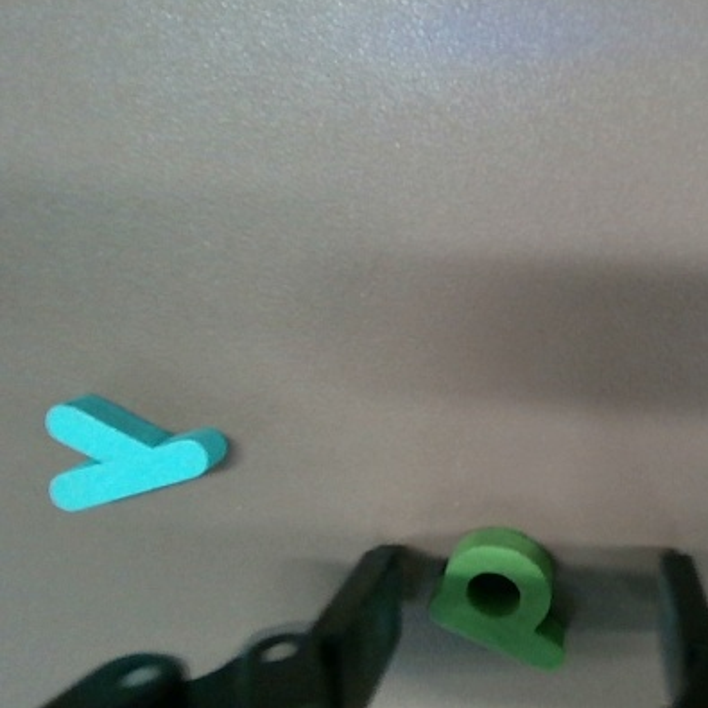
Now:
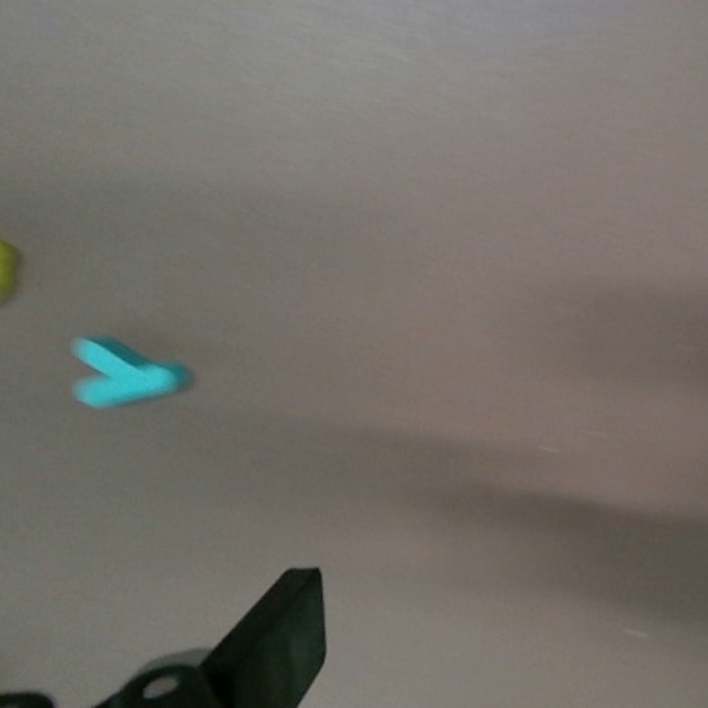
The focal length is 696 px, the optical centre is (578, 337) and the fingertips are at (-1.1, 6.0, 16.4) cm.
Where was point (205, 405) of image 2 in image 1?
[261, 491]
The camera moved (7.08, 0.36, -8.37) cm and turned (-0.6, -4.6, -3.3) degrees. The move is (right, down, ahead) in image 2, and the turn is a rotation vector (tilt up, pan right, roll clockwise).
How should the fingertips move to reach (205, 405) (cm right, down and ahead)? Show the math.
Same point in image 1: (261, 491)
Lens distortion: small
Without the rotation = (261, 491) rotated by (0.6, 4.6, 3.3) degrees = (319, 462)
Shift in x = 319 - 205 = 114 px
Pixels from centre = 319 - 578 = -259 px
Depth = (focal length · move right - pixels from centre · move ahead) / shift = (696 · 7.08 - (-259) · (-8.37)) / 114 = (4927.68 - 2167.83) / 114 = 2759.85 / 114 = 24.2 cm
Right of the camera = (x - centre x) · depth / focal length = (205 - 578) · 24.2 / 696 = -13.0 cm
Down from the camera = (y - centre y) · depth / focal length = (405 - 337) · 24.2 / 696 = 2.4 cm
From the fingertips = (right, down, depth) - fingertips = (-13.0, 2.4, 24.2) - (-1.1, 6.0, 16.4) = (-11.9, -3.6, 7.8) cm
Between the fingers? no
